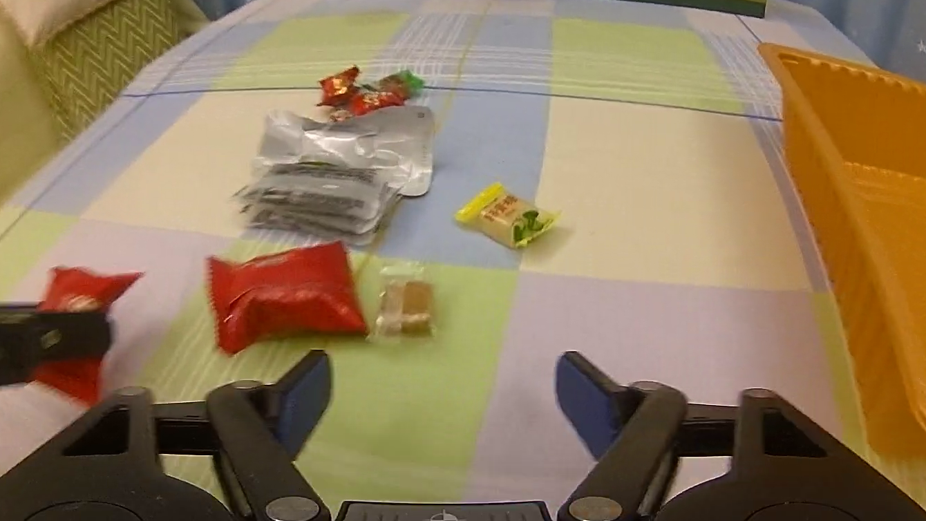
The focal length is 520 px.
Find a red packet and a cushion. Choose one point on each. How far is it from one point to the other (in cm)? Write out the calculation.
Red packet: at (296, 290), depth ≈ 20.1 cm
Cushion: at (92, 59), depth ≈ 93.7 cm
Gap across the image ≈ 85.0 cm
Depth gap = 93.7 - 20.1 = 73.6 cm
Total distance = √(gap across the image² + depth gap²) = √(85.0² + 73.6²) = 112.4 cm
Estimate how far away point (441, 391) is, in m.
0.189
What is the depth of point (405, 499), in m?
0.157
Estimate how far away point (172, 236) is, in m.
0.271
